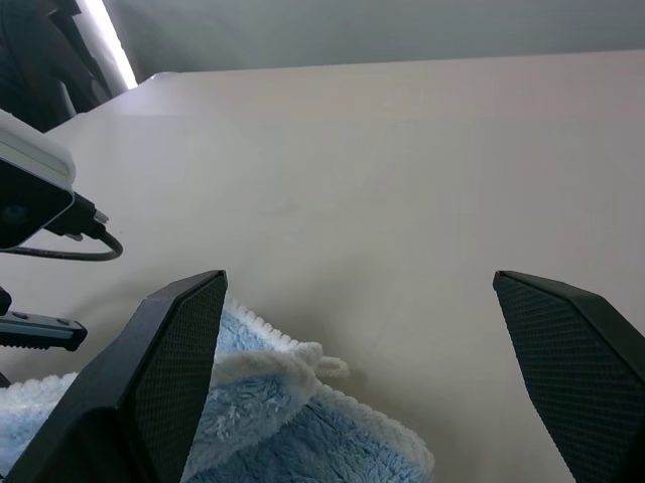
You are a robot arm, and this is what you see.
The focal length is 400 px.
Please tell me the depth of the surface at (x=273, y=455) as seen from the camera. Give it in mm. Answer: Roughly 143 mm
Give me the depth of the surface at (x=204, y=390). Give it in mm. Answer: Roughly 85 mm
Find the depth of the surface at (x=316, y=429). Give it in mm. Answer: Roughly 148 mm
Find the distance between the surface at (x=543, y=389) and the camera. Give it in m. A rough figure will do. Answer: Roughly 0.08 m
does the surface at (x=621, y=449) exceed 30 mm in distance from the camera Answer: Yes
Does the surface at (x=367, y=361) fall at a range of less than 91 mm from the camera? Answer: No
